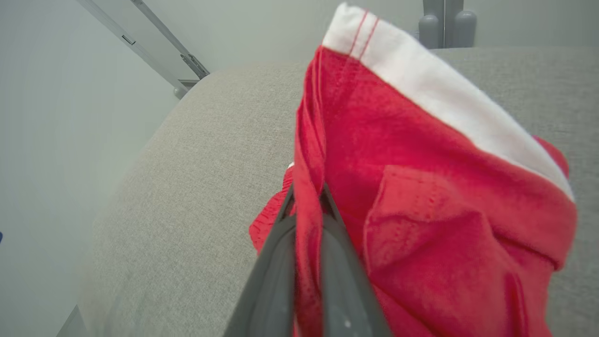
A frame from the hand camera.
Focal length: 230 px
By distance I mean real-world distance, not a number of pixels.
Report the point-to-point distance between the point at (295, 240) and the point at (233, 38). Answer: ~35.8 inches
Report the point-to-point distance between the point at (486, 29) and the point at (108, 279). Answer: ~29.9 inches
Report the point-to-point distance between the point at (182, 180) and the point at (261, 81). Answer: ~7.5 inches
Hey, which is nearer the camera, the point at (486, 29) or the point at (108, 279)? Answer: That would be the point at (108, 279).
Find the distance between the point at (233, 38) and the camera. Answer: I'd say 31.7 inches.
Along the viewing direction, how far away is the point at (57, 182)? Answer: It's about 25.5 inches away.
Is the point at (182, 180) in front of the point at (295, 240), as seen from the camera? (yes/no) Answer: No.
